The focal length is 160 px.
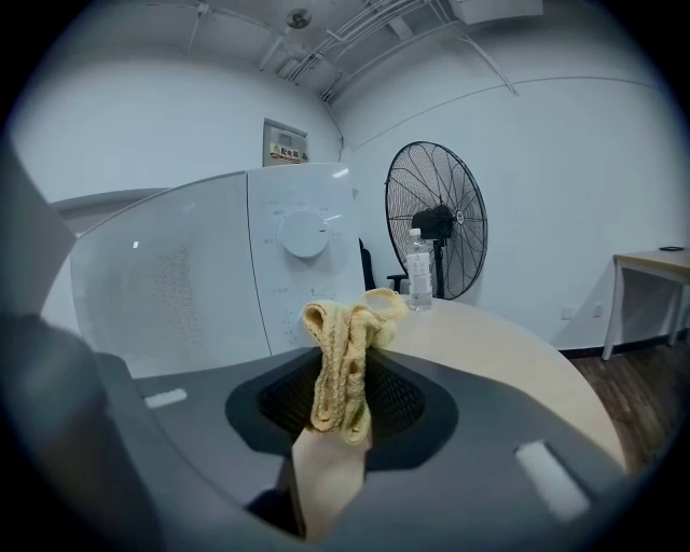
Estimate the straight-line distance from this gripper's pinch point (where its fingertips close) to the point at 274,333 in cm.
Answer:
5.7

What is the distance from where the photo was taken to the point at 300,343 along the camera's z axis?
13.0cm

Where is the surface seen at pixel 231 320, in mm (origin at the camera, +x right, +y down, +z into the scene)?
(-97, 44, 119)

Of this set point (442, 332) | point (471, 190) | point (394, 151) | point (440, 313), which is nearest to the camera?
point (442, 332)

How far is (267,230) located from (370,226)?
4.949 ft

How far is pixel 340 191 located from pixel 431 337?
0.297 meters

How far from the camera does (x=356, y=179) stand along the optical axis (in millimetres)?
1578

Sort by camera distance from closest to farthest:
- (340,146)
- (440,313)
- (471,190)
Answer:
(440,313)
(471,190)
(340,146)

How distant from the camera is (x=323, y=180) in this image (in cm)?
13.3

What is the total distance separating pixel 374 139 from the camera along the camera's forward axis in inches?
53.75

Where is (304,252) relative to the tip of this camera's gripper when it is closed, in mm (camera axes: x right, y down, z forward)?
(-23, -66, 12)

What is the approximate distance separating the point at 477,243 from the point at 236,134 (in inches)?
66.54

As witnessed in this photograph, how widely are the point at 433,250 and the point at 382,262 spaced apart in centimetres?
71.7

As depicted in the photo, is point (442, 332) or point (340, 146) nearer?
point (442, 332)

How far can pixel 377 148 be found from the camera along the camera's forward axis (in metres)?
1.361

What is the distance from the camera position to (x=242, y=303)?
0.121m

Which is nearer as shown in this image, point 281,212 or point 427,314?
point 281,212

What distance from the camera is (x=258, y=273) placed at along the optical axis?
0.405 feet

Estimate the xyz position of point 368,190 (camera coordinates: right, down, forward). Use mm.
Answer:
(227, -787, 1508)

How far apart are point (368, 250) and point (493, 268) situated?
107.9 cm

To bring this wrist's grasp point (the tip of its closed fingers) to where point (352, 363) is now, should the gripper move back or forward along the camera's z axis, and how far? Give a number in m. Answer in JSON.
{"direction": "back", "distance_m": 0.023}

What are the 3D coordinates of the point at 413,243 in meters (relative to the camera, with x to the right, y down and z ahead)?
(0.181, -0.071, 0.410)

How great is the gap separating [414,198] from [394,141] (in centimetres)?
97.9

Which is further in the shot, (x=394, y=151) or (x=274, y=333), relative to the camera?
(x=394, y=151)

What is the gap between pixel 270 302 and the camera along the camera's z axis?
4.95 inches

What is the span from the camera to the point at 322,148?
146.3cm

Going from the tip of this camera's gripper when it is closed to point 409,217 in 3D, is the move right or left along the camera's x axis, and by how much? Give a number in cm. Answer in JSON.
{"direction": "right", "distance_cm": 32.5}
